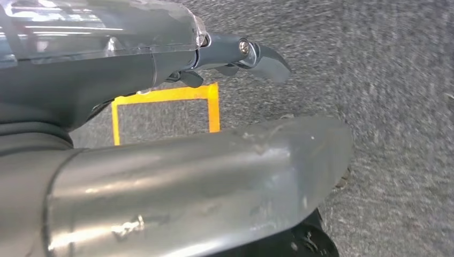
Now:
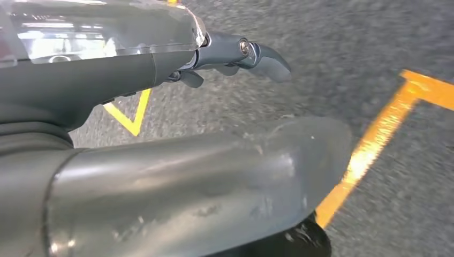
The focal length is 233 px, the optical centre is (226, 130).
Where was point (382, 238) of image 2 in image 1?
[387, 239]
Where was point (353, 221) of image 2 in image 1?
[357, 222]
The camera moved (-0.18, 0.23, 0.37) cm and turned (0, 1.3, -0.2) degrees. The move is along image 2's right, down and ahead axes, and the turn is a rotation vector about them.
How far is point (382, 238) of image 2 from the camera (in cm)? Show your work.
Match in image 1: (387, 239)
Lens distortion: small
Corrected for the turn = (387, 239) rotated by (0, -1.3, 0.2) degrees = (379, 238)
Shift in x = 379 − 382 = -3 px, too small to triangulate
Estimated depth ≈ 32.4 cm
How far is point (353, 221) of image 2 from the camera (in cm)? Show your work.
Match in image 1: (357, 222)
Lens distortion: small
Corrected for the turn = (357, 222) rotated by (0, -1.3, 0.2) degrees = (350, 221)
Shift in x = 350 − 353 = -3 px, too small to triangulate
Estimated depth ≈ 34.2 cm
